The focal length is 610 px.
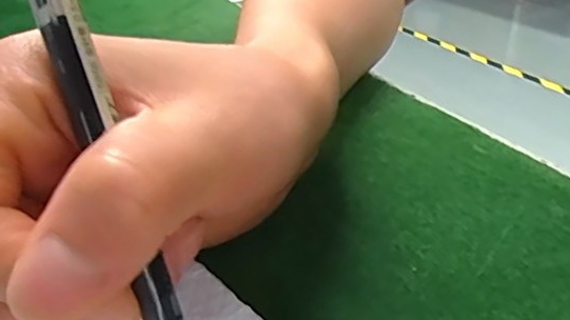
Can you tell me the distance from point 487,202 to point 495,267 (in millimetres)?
36

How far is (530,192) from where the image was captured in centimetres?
22.4

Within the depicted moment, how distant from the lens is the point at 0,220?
110mm

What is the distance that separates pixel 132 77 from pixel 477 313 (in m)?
0.11

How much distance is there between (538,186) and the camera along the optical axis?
227 mm

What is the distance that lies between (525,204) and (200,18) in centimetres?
28.0

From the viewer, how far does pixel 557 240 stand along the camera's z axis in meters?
0.20

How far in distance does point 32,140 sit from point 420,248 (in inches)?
4.90

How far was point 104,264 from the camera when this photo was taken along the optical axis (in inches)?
4.14

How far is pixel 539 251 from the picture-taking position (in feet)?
0.64

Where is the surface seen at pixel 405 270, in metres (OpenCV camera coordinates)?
(0.036, 0.033, 0.186)

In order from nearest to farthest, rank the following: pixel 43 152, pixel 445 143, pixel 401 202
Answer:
pixel 43 152
pixel 401 202
pixel 445 143

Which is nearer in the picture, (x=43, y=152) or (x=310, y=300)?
(x=43, y=152)

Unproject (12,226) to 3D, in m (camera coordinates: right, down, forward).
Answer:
(-0.052, 0.013, 0.111)

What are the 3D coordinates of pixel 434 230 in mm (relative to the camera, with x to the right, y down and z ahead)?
(48, 23, 205)

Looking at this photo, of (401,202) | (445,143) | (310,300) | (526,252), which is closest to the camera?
(310,300)

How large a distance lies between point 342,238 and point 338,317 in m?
0.04

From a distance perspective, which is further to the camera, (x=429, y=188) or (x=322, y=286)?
(x=429, y=188)

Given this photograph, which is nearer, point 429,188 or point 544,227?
point 544,227

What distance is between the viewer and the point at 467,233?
204 mm

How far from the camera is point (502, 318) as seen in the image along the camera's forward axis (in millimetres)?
169

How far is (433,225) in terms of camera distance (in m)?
0.21

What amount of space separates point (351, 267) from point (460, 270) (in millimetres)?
32
